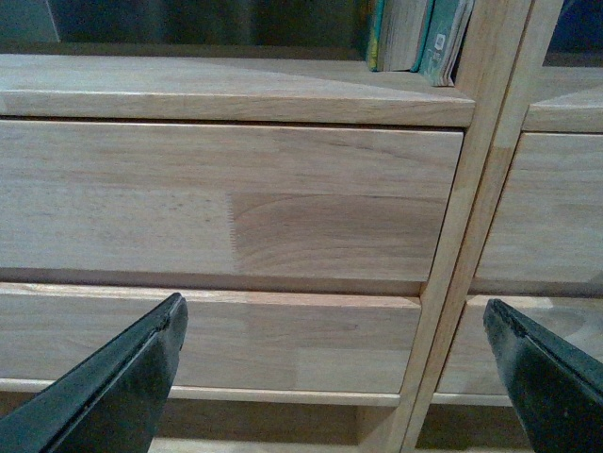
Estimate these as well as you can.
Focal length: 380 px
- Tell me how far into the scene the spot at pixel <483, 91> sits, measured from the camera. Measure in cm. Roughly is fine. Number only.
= 25
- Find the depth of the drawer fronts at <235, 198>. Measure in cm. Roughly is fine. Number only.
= 30
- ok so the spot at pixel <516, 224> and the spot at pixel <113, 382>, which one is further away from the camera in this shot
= spot at pixel <516, 224>
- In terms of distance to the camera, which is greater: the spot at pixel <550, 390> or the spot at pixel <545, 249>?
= spot at pixel <545, 249>
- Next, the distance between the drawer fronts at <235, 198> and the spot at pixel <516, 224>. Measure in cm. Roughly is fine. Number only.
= 23
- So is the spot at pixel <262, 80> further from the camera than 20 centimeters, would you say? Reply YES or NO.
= YES
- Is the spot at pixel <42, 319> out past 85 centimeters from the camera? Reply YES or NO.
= NO
